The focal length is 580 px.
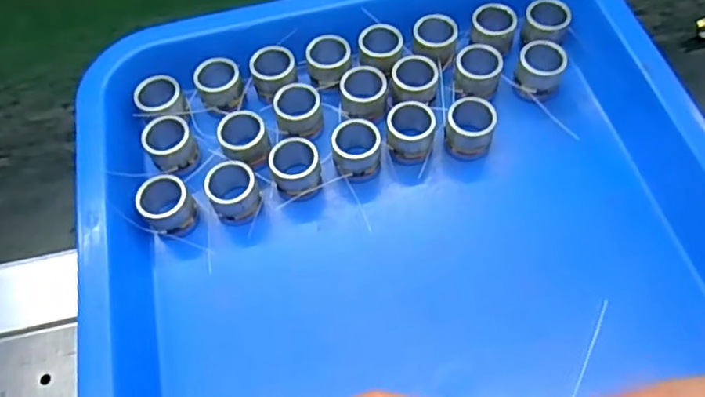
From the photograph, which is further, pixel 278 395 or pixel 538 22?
pixel 538 22

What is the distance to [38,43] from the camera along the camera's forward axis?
0.395 m

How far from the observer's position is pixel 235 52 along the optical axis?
33.1cm

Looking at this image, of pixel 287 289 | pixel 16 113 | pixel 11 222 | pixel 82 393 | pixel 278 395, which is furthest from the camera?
pixel 16 113

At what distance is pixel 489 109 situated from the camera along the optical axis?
11.84 inches

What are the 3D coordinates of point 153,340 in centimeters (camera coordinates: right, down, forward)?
(-9.1, 6.5, 26.6)

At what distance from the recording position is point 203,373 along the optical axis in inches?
10.38

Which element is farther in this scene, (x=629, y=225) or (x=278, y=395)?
(x=629, y=225)

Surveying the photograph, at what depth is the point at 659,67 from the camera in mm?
298

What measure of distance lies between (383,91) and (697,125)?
0.154 metres

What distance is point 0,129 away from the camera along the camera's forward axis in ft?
1.156

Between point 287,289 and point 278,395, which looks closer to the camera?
point 278,395

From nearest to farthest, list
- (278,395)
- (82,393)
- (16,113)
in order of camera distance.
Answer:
(82,393)
(278,395)
(16,113)

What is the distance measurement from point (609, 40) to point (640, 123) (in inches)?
1.99

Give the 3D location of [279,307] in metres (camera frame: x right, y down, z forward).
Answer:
(-0.035, 0.052, 0.281)

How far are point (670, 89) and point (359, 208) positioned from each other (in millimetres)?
167

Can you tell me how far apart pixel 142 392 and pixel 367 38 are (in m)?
0.214

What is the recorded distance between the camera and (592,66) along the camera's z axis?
0.332m

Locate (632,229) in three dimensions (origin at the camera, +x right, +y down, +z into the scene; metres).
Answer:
(0.140, 0.015, 0.292)

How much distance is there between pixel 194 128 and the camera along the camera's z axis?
32.4 centimetres

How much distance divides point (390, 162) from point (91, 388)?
17.8 centimetres

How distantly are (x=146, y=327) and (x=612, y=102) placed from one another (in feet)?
0.872

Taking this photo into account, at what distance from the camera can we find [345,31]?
336mm
